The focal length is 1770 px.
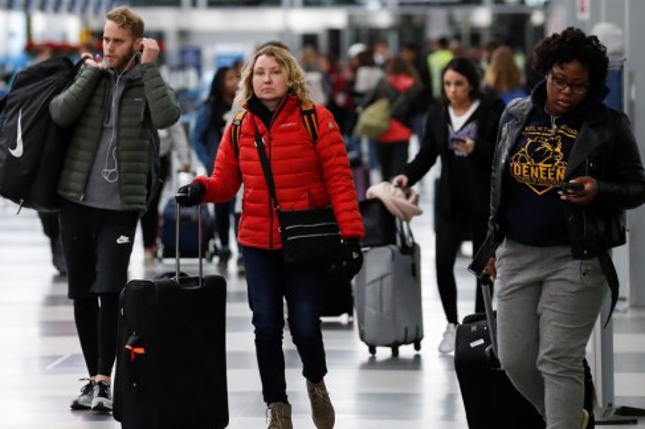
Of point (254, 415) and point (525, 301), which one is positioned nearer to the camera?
point (525, 301)

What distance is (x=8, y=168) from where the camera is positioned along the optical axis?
8122 mm

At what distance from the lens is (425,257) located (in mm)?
15962

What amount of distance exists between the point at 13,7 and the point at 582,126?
1500 inches

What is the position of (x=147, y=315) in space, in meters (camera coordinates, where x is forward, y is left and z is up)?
(7.06, 0.70, -0.40)

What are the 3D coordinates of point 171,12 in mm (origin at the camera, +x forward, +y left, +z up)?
(58203, 4950, 6621)

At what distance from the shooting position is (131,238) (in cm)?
803

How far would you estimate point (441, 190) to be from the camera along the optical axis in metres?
9.79

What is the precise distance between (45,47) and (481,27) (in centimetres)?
3787

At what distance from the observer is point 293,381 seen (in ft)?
30.1

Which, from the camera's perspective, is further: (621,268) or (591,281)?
(621,268)

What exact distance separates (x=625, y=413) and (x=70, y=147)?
280 cm

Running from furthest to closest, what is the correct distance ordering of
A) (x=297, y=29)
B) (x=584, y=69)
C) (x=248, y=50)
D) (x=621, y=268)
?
1. (x=297, y=29)
2. (x=248, y=50)
3. (x=621, y=268)
4. (x=584, y=69)

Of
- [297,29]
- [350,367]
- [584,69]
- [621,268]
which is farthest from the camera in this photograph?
[297,29]

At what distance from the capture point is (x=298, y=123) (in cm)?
720

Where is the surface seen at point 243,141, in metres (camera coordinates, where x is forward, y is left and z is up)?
(7.29, 0.33, 0.30)

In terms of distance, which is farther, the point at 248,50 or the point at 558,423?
the point at 248,50

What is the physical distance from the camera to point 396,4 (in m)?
60.2

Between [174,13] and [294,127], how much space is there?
51.6 m

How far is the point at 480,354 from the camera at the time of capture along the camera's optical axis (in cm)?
675

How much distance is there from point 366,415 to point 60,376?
6.70 ft

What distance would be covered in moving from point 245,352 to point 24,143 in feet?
8.45

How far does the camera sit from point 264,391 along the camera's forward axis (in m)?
7.37
